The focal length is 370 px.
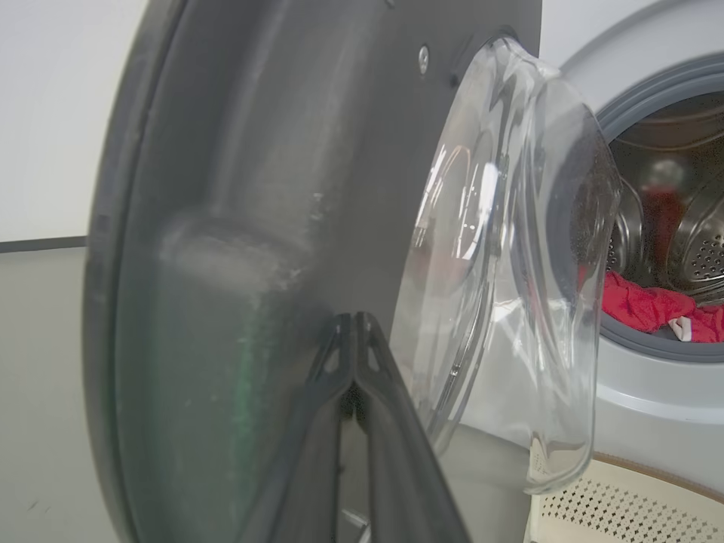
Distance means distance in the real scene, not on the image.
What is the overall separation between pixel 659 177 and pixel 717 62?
39.9 centimetres

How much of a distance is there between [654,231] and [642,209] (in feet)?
0.161

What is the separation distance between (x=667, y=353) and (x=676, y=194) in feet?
1.214

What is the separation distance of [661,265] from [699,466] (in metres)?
0.383

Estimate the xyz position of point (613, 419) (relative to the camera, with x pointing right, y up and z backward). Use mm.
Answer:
(336, -198, -494)

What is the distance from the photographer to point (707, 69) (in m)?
0.324

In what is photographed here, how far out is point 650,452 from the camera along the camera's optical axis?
48.4cm

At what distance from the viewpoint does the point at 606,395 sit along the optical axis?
489 mm

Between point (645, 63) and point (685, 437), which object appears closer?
point (645, 63)

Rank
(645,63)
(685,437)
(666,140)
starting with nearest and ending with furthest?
(645,63)
(685,437)
(666,140)

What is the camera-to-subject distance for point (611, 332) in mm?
469

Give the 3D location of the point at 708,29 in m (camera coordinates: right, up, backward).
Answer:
(0.314, 0.218, -0.311)

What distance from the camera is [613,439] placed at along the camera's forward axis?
19.83 inches

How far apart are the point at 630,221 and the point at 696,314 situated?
31.4cm

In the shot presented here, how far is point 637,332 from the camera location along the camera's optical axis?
45.4cm

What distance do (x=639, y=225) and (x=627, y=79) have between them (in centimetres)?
45.0

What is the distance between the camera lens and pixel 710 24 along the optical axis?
0.309 metres

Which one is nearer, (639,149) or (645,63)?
(645,63)

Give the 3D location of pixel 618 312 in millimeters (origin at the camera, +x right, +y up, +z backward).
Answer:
(324, -52, -467)

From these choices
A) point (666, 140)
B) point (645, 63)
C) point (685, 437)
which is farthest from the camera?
point (666, 140)

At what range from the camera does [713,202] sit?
24.19 inches

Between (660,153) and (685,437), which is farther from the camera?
(660,153)

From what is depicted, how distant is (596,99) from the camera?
1.241 feet
